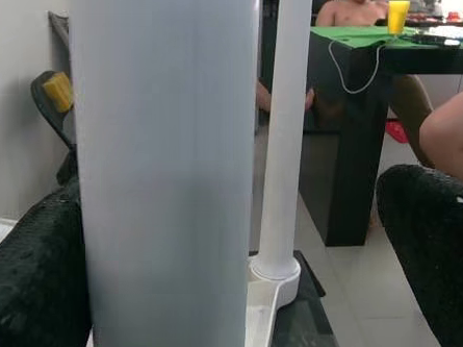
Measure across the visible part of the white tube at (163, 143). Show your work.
Actual size ≈ 3.0 cm
Edge pixels: (78, 143), (252, 143)
Apparent size = 252 - 78 = 174 px
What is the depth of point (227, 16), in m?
0.066
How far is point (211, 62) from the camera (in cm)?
6.6
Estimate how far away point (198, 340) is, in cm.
7.7
